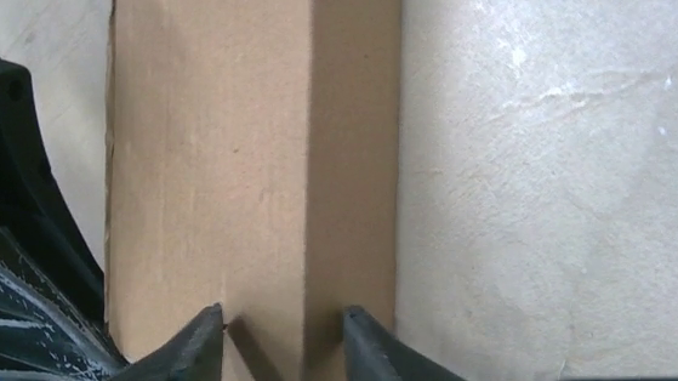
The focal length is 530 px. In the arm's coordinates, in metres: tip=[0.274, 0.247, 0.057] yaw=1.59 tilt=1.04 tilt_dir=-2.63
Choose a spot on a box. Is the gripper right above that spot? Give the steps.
Box: at (254, 115)
Going straight down, the gripper lands at: (284, 301)
Offset right in the image ≈ -0.006 m
Offset up in the image ≈ 0.053 m
Image right, in the arm's axes = (cos(yaw), sin(yaw)) = (cos(1.59), sin(1.59)) = (-0.019, 1.000)
Image up, in the arm's axes = (-sin(yaw), cos(yaw)) = (-1.000, -0.019)
Move = offset right · image right + offset up · image up = -0.006 · (-0.019, 1.000) + 0.053 · (-1.000, -0.019) = (-0.053, -0.007) m
Goal = tip + move = (0.274, 0.247) + (-0.053, -0.007) = (0.221, 0.240) m
Distance to move = √((-0.053)² + (-0.007)²) = 0.053 m
Lined up (within 0.02 m)? 0.053 ≥ 0.02, so no
